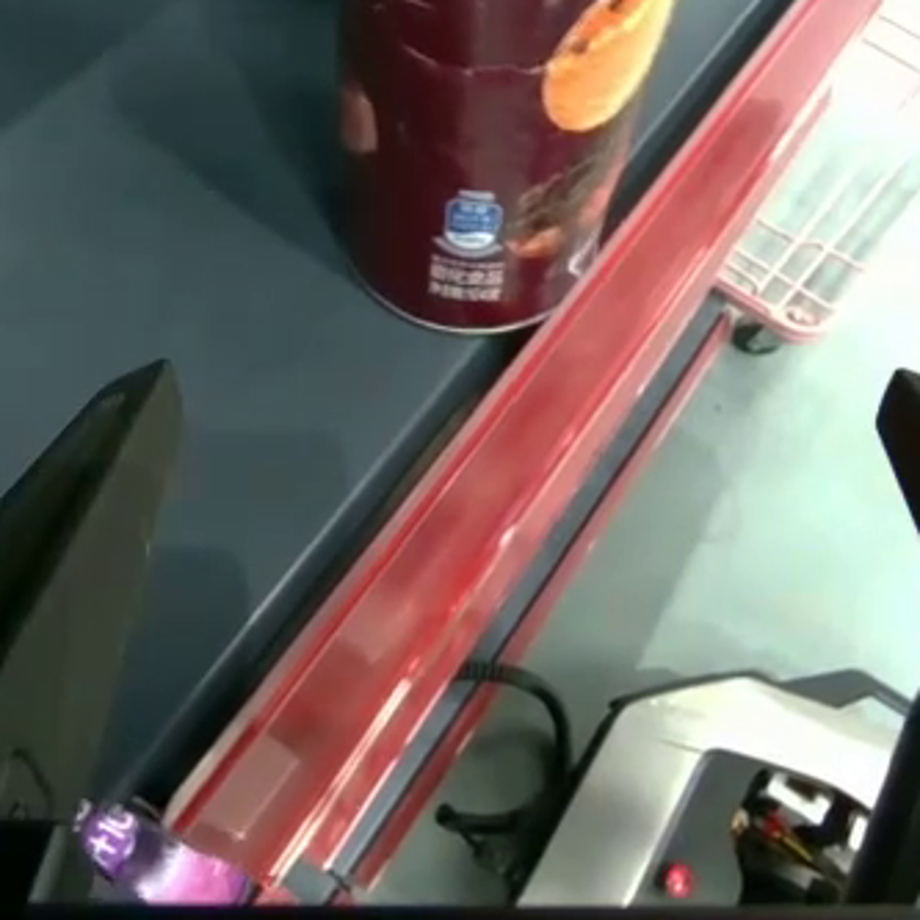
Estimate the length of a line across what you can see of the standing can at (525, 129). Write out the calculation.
Actual span ≈ 6.0 cm
Opposite edges: (341, 129), (634, 129)
Apparent span = 634 - 341 = 293 px
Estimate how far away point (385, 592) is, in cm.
20.5
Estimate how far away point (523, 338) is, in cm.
23.4
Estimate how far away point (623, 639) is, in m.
1.139
